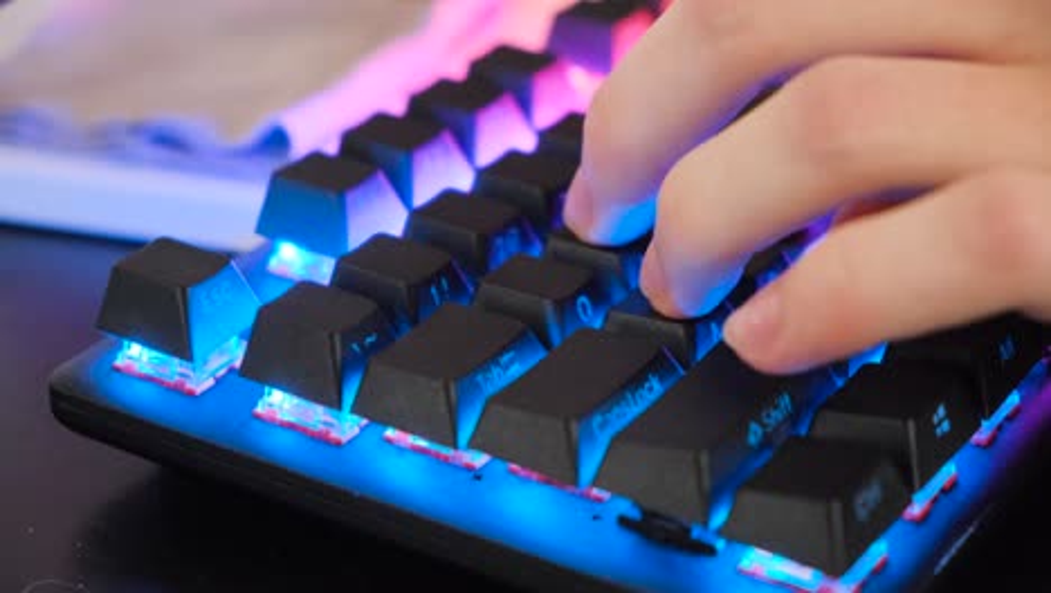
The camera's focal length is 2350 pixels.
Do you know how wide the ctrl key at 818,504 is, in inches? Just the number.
0.9

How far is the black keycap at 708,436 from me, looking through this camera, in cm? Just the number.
29.9

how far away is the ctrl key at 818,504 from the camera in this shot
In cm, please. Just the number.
28.8

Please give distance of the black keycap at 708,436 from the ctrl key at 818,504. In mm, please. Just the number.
19

